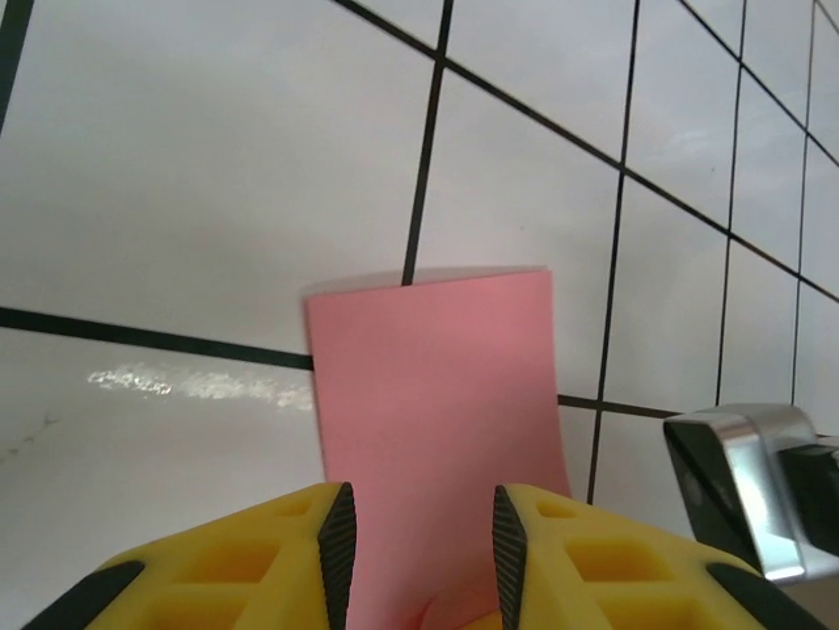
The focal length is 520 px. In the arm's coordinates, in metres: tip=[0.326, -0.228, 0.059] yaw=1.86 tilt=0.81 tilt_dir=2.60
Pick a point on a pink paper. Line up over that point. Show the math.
Pink paper: at (435, 381)
Where the gripper would land: (304, 457)
Error right in the picture ≈ 0.043 m
Error up in the picture ≈ 0.018 m
Picture right, in the arm's axes = (cos(yaw), sin(yaw)) = (cos(1.86), sin(1.86)) = (-0.285, 0.958)
Picture up, in the arm's axes = (-sin(yaw), cos(yaw)) = (-0.958, -0.285)
Move = error right × picture right + error up × picture up = 0.043 × (-0.285, 0.958) + 0.018 × (-0.958, -0.285) = (-0.029, 0.036) m
New position = tip + move = (0.326, -0.228) + (-0.029, 0.036) = (0.297, -0.192) m
Distance to move = √((-0.029)² + 0.036²) = 0.046 m
Lined up to begin with (within 0.02 m)? 0.046 ≥ 0.02, so no
